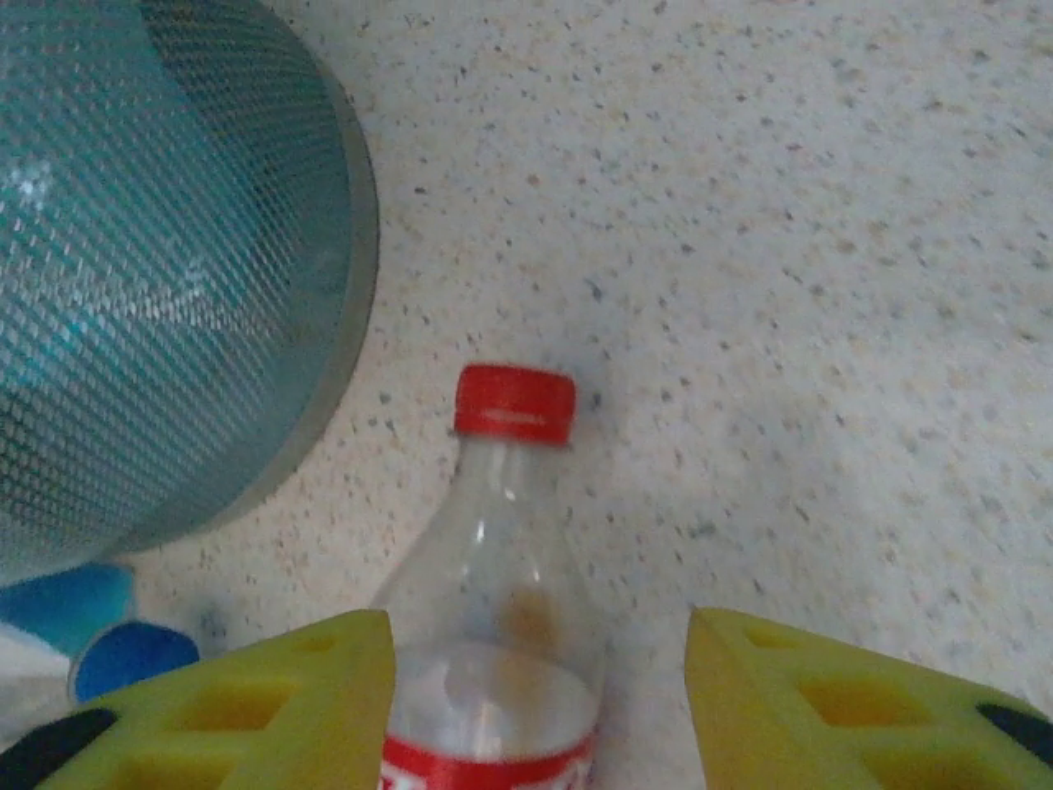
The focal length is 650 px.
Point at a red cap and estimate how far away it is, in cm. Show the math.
Position in the image: (505, 402)
Edges: (458, 395), (572, 410)
Size in the image = sqrt((572 - 458)^2 + (410 - 395)^2) = 115 px
True size ≈ 2.9 cm
Distance from the camera = focal length * true size / size in the image = 650 * 2.9 / 115 = 16.4 cm
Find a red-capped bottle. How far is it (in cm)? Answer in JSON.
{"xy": [499, 629], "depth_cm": 14.4}
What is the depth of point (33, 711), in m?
0.216
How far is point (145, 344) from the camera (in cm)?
14.3
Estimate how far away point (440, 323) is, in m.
0.208
